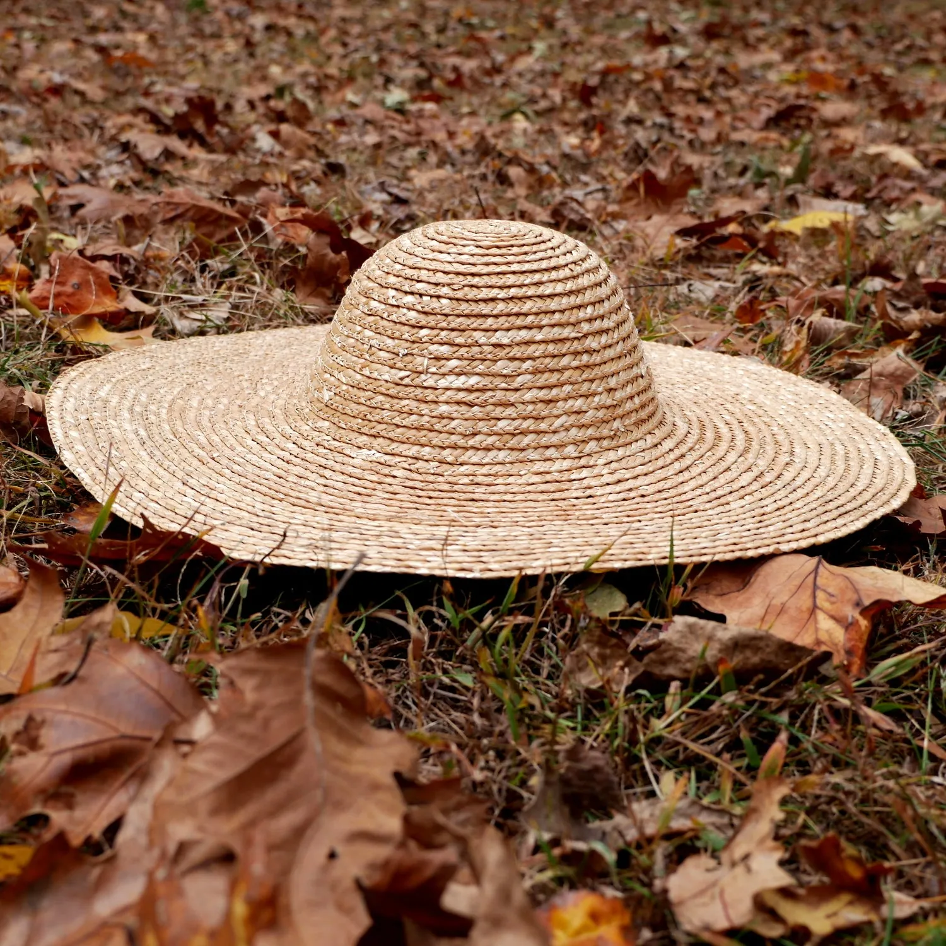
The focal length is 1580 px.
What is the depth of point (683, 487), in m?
0.852
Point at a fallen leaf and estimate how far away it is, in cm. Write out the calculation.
Position in the image: (118, 547)
Edges: (11, 548), (217, 547)
Apparent span = sqrt((217 - 11)^2 + (548 - 547)^2) = 206 px
True span ≈ 10.0 cm
Depth = focal length * true span / apparent span = 1580 * 10.0 / 206 = 76.7 cm
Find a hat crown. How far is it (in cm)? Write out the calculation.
Position in the image: (484, 351)
Edges: (325, 345), (642, 354)
Apparent span = sqrt((642 - 325)^2 + (354 - 345)^2) = 317 px
True span ≈ 17.2 cm
Depth = focal length * true span / apparent span = 1580 * 17.2 / 317 = 85.7 cm
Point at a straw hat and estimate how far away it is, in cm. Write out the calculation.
Position in the image: (471, 426)
Edges: (54, 412), (908, 459)
Apparent span = sqrt((908 - 54)^2 + (459 - 412)^2) = 855 px
True span ≈ 46.0 cm
Depth = focal length * true span / apparent span = 1580 * 46.0 / 855 = 85.0 cm
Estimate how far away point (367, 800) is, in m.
0.604
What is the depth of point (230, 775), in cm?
59.9
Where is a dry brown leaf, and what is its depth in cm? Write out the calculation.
Position in the image: (718, 647)
Edges: (652, 651), (811, 651)
Apparent span = 811 - 652 = 159 px
True span ≈ 7.3 cm
Depth = focal length * true span / apparent span = 1580 * 7.3 / 159 = 72.5 cm
